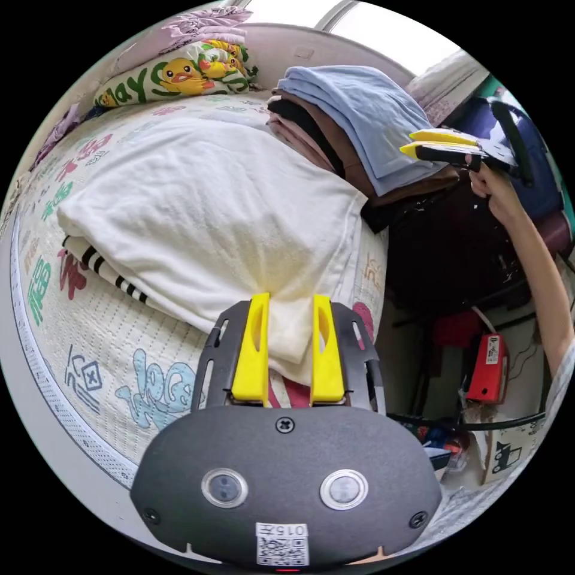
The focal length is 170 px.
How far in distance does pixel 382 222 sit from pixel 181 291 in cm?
34.8

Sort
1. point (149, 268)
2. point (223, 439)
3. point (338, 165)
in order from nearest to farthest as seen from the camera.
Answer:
point (223, 439) < point (149, 268) < point (338, 165)

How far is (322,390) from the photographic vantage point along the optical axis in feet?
0.204

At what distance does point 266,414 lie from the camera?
48 millimetres

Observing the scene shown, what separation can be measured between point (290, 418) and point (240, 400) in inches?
0.98

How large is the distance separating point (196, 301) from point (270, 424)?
9.5cm

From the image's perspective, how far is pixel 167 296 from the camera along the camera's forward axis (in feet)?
0.333

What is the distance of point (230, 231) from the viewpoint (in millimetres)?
121

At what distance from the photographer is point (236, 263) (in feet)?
0.420

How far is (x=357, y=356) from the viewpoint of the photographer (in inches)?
2.95

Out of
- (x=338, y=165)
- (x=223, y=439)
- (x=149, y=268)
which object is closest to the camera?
(x=223, y=439)

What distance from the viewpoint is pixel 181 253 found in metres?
0.109

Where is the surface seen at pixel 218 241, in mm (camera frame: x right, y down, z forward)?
(-54, -40, 119)

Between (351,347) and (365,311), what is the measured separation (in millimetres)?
178

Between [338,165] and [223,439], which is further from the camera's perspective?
[338,165]

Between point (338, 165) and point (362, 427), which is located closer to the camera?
point (362, 427)

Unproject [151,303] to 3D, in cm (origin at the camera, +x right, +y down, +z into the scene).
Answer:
(-10.3, 0.8, 10.1)

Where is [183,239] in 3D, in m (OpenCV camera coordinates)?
(-0.078, -0.040, 0.107)

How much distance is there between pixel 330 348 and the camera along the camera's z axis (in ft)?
0.260

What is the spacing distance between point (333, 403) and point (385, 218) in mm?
347

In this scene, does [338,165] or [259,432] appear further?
[338,165]

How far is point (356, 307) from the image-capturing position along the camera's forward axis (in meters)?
0.230

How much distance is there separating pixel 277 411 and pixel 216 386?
30mm
